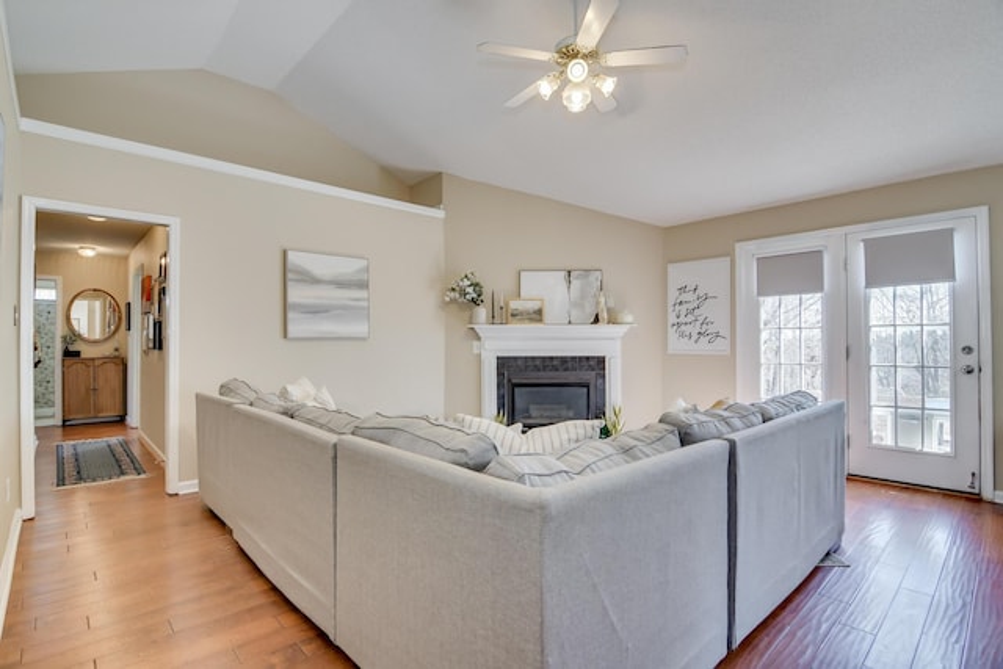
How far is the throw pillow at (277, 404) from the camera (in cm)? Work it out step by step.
Edges: (254, 398), (296, 410)
Real size ≈ 22.6 cm
Size in pixels = √((296 - 254)² + (410 - 398)²) = 44 px
Focal length ≈ 490 px
Depth = focal length · real size / size in pixels = 490 · 22.6 / 44 = 251.7 cm
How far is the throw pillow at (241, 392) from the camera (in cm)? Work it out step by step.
Edges: (219, 384), (259, 396)
Real size ≈ 26.1 cm
Size in pixels = √((259 - 219)² + (396 - 384)²) = 42 px
Depth = focal length · real size / size in pixels = 490 · 26.1 / 42 = 304.5 cm
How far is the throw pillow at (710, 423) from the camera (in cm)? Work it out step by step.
Edges: (666, 425), (758, 408)
Real size ≈ 34.5 cm
Size in pixels = √((758 - 666)² + (425 - 408)²) = 94 px
Depth = focal length · real size / size in pixels = 490 · 34.5 / 94 = 179.8 cm
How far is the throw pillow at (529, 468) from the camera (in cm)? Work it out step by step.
Edges: (483, 471), (572, 471)
Real size ≈ 23.3 cm
Size in pixels = 572 - 483 = 89 px
Depth = focal length · real size / size in pixels = 490 · 23.3 / 89 = 128.3 cm
